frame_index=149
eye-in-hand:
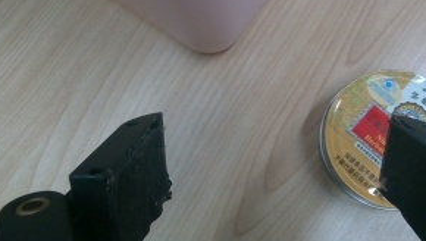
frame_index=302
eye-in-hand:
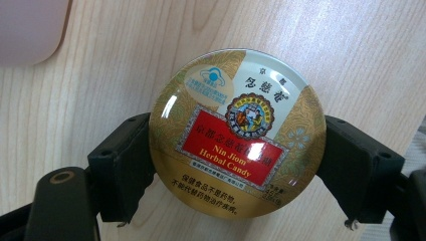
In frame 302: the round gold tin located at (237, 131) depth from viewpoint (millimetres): 82
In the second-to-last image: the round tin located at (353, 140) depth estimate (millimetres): 150
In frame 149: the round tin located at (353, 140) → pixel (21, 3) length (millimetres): 233
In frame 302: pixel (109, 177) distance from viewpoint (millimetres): 65
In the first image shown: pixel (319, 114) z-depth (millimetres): 179
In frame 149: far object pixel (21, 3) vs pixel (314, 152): pixel (21, 3)
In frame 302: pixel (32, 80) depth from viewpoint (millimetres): 118
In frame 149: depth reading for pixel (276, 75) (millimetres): 188
